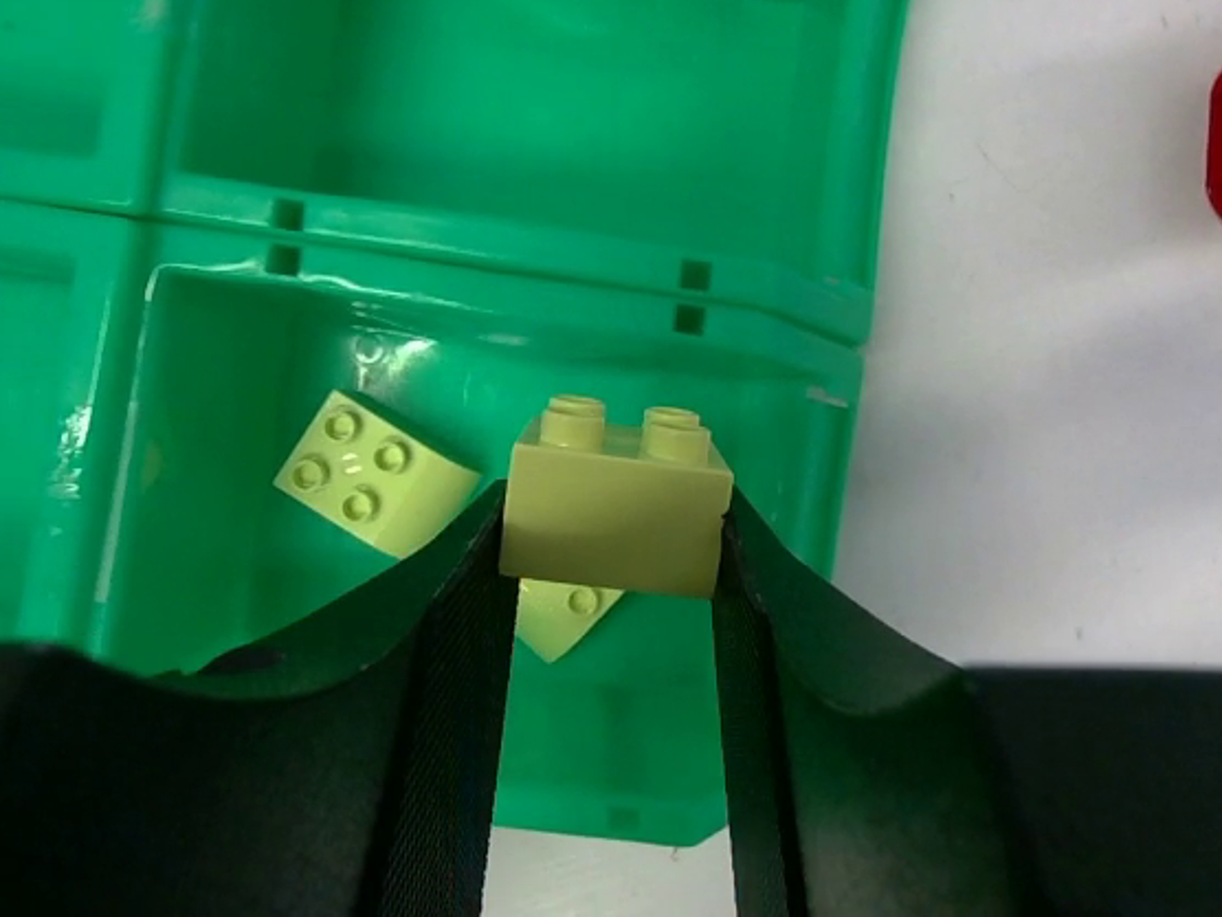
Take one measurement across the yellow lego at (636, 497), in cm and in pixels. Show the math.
True span ≈ 3.2 cm
Edges: (510, 483), (726, 508)
Span in pixels = √((726 − 510)² + (508 − 483)²) = 217 px
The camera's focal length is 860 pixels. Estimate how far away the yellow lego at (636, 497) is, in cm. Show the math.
Depth = focal length × true span / span in pixels = 860 × 3.2 / 217 = 12.7 cm
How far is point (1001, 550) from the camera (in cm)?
27.5
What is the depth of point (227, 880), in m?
0.052
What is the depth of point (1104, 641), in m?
0.277
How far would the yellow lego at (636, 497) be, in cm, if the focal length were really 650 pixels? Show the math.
Depth = focal length × true span / span in pixels = 650 × 3.2 / 217 = 9.6 cm
